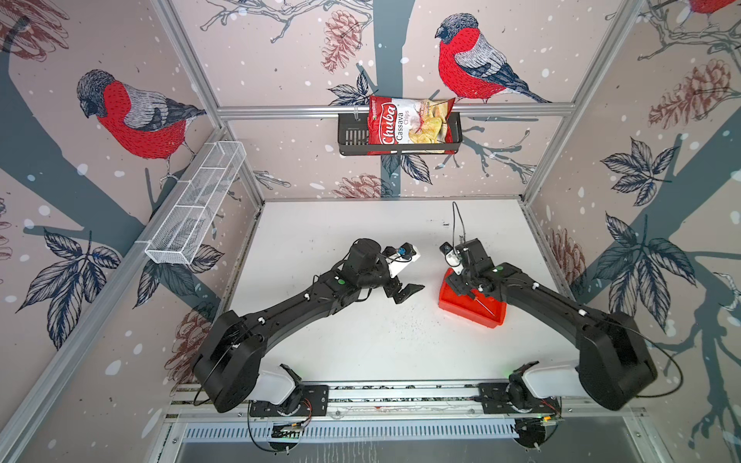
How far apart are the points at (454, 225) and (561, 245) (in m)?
0.548
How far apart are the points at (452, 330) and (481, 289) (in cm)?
30.2
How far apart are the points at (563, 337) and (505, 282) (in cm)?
13.7
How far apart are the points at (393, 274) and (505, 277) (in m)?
0.252
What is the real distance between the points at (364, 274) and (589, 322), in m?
0.418
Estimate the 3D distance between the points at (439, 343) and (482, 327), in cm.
15.1
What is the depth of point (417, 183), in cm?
122.5
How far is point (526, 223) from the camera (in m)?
1.160
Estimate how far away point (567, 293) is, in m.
1.007
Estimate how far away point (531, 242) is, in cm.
109.0
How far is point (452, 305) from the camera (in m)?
0.870
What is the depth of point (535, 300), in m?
0.533
